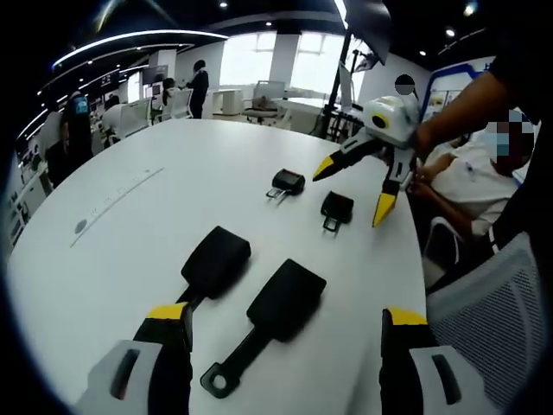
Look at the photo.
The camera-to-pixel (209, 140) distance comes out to 51.8cm.
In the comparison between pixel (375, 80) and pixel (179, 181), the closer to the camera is pixel (179, 181).
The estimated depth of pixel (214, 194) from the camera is 30.8cm.
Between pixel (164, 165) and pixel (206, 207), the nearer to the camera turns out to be pixel (206, 207).
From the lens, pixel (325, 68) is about 362.1cm away.
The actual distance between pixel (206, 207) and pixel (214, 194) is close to 4.0cm.
